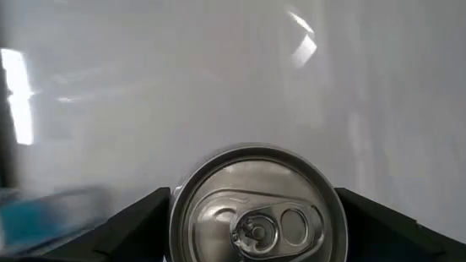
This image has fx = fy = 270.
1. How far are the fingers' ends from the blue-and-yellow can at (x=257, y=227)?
2.5 cm.
